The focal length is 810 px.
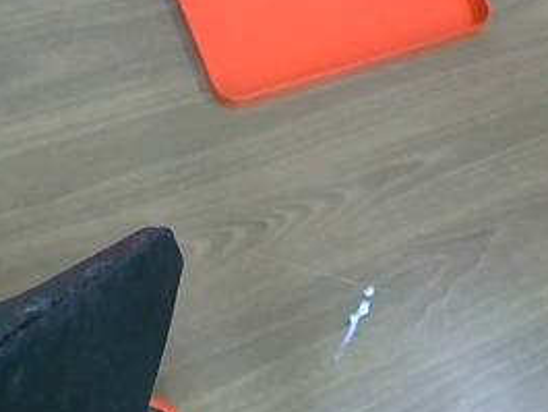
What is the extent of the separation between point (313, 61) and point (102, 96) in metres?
0.134

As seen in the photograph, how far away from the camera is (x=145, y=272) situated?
5.46 inches

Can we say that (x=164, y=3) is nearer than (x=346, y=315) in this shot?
No

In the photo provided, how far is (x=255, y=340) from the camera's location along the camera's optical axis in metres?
0.482

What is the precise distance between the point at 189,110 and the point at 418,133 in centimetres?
14.8

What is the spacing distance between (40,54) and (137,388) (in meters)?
0.417

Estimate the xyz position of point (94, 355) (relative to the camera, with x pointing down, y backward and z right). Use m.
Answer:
(0.020, -0.118, -0.024)

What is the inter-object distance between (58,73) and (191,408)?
0.705 ft

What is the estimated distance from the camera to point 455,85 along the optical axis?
0.540 metres

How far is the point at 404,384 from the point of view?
1.583ft

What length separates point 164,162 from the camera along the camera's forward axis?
506mm

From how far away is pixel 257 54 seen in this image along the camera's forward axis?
1.741 feet

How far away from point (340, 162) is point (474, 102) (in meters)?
0.105

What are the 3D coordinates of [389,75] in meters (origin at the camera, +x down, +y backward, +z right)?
(-0.088, -0.537, 0.078)

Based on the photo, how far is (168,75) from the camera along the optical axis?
52.1 cm

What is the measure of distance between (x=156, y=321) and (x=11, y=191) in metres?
0.372

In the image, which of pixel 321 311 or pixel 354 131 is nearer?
pixel 321 311

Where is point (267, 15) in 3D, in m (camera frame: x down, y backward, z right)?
(-0.127, -0.539, -0.004)

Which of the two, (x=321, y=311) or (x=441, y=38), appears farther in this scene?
(x=441, y=38)

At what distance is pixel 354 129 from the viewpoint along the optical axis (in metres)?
0.524

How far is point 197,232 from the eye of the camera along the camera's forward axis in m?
0.496
